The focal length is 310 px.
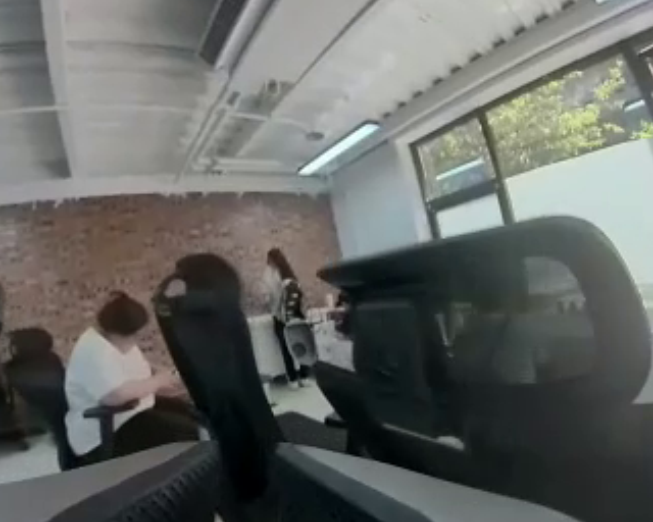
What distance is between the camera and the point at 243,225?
576.9 centimetres

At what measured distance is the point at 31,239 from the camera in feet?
10.971

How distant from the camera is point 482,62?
13.615 feet

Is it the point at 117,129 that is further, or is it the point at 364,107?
the point at 364,107

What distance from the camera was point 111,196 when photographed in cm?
426.6

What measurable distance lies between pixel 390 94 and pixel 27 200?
6049mm

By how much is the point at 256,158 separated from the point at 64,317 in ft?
14.307

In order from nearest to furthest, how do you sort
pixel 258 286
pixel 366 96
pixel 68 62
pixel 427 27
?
pixel 68 62 → pixel 427 27 → pixel 366 96 → pixel 258 286

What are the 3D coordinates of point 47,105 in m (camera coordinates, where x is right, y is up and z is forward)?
(-3.168, 1.997, 2.560)

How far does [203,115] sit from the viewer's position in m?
4.000

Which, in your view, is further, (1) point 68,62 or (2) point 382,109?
(2) point 382,109

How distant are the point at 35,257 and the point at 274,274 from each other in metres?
3.819

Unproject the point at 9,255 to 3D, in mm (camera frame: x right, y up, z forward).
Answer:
(-4612, 175, 3086)

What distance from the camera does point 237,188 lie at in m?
5.809

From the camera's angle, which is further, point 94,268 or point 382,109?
point 382,109

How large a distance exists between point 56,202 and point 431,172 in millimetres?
6527

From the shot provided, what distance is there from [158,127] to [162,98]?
646 mm

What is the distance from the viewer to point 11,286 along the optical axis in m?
3.045

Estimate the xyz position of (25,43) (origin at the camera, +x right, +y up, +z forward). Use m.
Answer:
(-2.615, 2.170, 1.710)

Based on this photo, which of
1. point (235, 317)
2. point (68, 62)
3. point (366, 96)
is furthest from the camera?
point (366, 96)

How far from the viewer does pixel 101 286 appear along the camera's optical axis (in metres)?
3.932

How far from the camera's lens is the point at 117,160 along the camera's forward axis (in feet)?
13.439

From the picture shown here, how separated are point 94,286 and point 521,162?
22.451 feet
